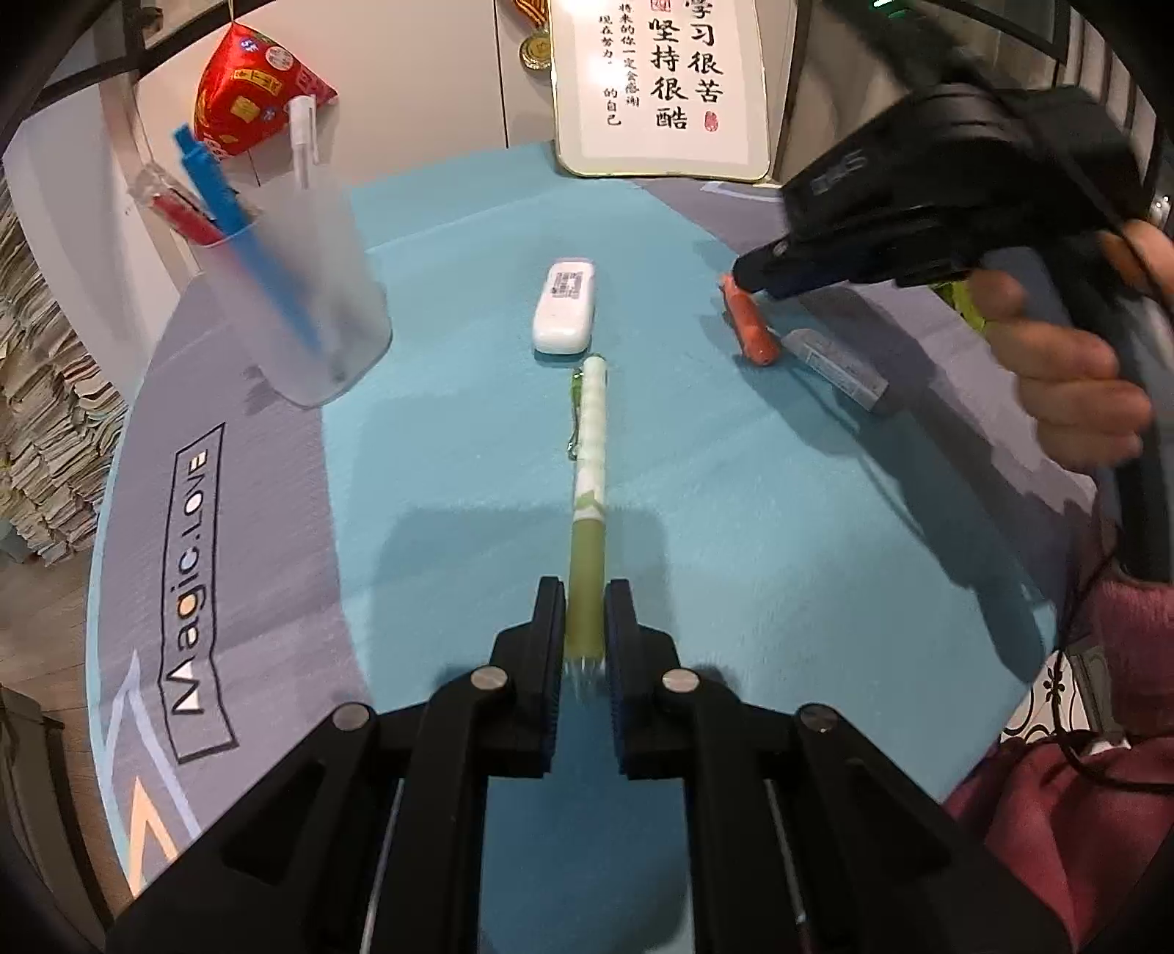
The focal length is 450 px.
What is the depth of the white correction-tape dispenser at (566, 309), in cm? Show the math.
Real size ≈ 2.5 cm
Opposite edges: (535, 308), (594, 310)
Apparent size = √((594 - 535)² + (310 - 308)²) = 59 px
Depth = focal length · real size / apparent size = 450 · 2.5 / 59 = 19.1 cm
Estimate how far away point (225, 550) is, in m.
0.138
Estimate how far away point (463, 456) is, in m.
0.163
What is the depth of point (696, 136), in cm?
29.7
